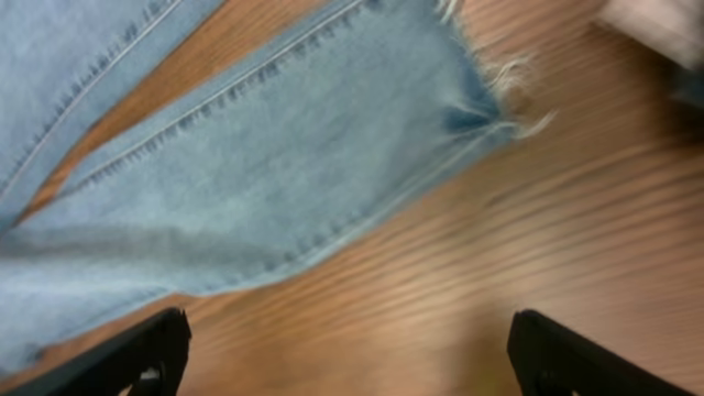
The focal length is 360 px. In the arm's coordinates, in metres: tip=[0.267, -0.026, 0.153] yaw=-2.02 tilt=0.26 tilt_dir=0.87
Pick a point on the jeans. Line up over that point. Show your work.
Jeans: pixel (243, 183)
Going straight down, the gripper lands at: (410, 164)
Gap right in the image ≈ -0.130 m
Gap up in the image ≈ -0.025 m
Image right, in the arm's axes = (cos(yaw), sin(yaw)) = (cos(-2.02), sin(-2.02)) = (-0.434, -0.901)
Image up, in the arm's axes = (-sin(yaw), cos(yaw)) = (0.901, -0.434)
Move = gap right × image right + gap up × image up = -0.130 × (-0.434, -0.901) + (-0.025) × (0.901, -0.434) = (0.034, 0.128) m
Target = tip + move = (0.267, -0.026) + (0.034, 0.128) = (0.301, 0.102) m
Length of the move = √(0.034² + 0.128²) = 0.132 m
Lined up before the move (within 0.02 m)? 0.132 ≥ 0.02, so no
